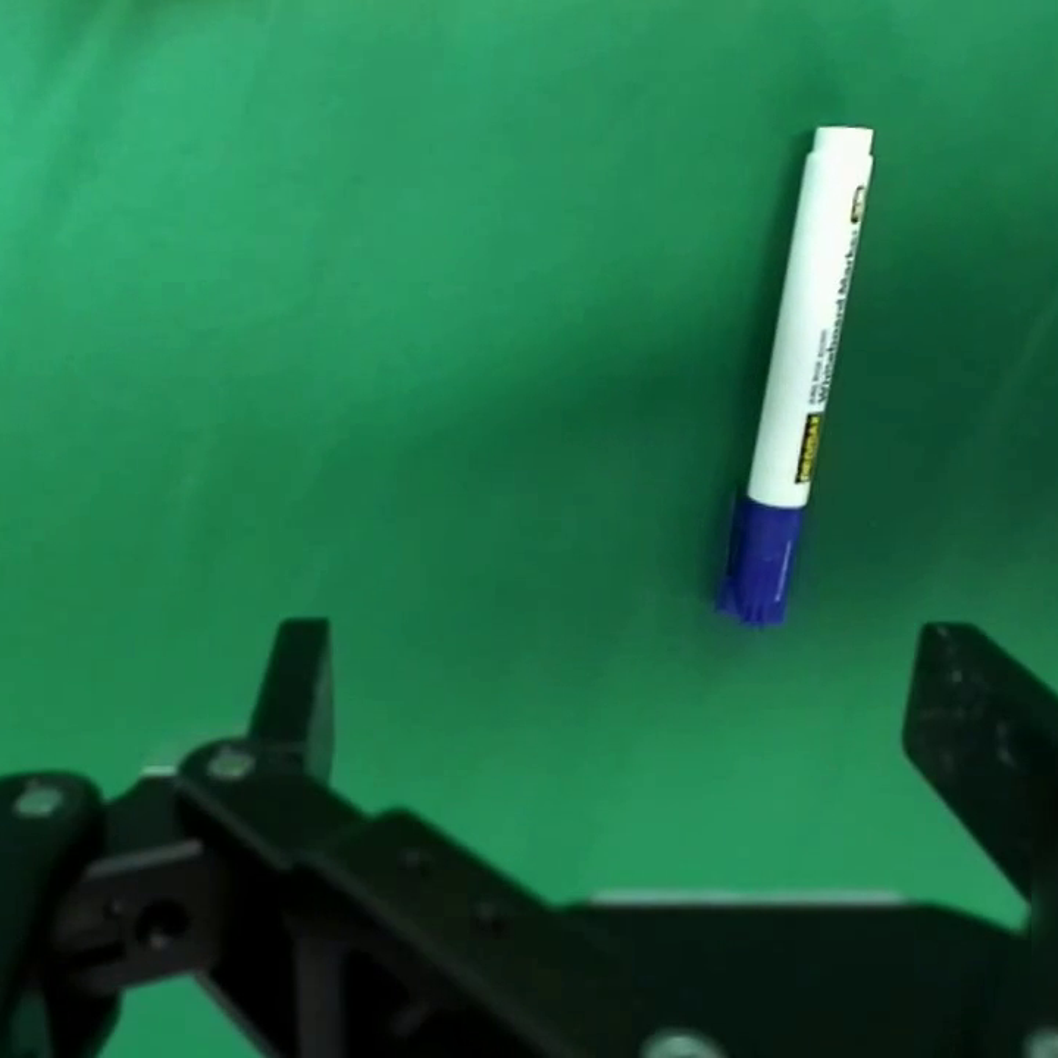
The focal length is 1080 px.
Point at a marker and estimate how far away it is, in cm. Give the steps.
Location: (769, 512)
Edge pixels: (748, 624), (848, 128)
Apparent size = sqrt((848 - 748)^2 + (624 - 128)^2) = 506 px
Real size ≈ 12.7 cm
Depth = focal length * real size / apparent size = 1080 * 12.7 / 506 = 27.1 cm
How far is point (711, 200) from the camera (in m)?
0.267
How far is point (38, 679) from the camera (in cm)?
31.0
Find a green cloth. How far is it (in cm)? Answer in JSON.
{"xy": [77, 332], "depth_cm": 27.4}
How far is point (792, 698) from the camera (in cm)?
32.0
